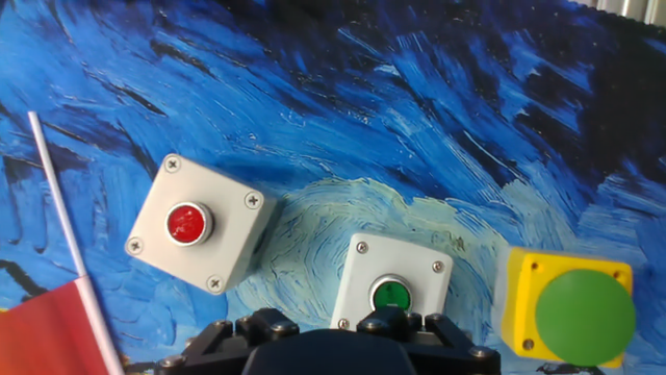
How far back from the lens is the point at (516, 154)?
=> 15.0 inches
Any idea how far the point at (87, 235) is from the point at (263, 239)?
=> 6.3 inches
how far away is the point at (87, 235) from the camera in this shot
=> 15.8 inches
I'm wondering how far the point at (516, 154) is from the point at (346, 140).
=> 5.5 inches
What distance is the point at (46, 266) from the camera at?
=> 15.8 inches
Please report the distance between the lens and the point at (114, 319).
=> 15.6 inches
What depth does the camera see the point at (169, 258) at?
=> 12.3 inches
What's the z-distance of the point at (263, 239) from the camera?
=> 14.3 inches
